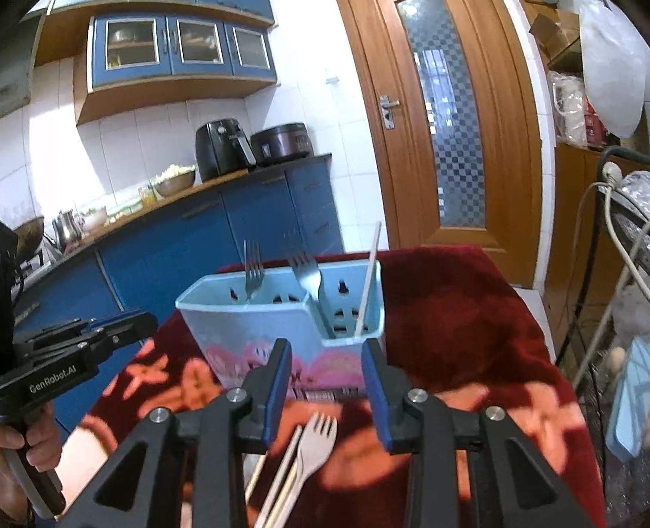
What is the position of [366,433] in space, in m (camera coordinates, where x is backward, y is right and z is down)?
(-0.181, 0.034, 0.137)

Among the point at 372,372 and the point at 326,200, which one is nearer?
the point at 372,372

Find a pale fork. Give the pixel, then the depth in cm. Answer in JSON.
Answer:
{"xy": [318, 442], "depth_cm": 17.9}

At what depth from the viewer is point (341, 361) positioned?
0.657ft

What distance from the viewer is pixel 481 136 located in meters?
0.994

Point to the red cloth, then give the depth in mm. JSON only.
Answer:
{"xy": [454, 325], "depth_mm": 272}

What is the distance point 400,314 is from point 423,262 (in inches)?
5.62

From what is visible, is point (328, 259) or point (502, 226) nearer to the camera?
point (328, 259)

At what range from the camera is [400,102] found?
1.105 metres

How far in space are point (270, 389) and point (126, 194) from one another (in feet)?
4.157

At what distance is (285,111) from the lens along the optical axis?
1396 mm

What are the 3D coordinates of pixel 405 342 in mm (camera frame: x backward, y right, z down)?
(-275, 89, 86)

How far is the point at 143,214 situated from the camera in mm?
594

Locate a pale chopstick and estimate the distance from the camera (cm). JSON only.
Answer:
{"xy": [368, 284], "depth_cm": 21.0}

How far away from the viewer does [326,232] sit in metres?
1.466

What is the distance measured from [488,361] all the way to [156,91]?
1383 mm

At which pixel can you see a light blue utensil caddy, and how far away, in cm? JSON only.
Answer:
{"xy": [281, 320], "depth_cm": 19.1}

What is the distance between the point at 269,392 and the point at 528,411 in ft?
0.707

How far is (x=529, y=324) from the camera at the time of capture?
0.231 meters

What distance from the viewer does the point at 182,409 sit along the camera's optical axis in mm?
230

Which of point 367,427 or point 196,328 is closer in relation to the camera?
point 367,427
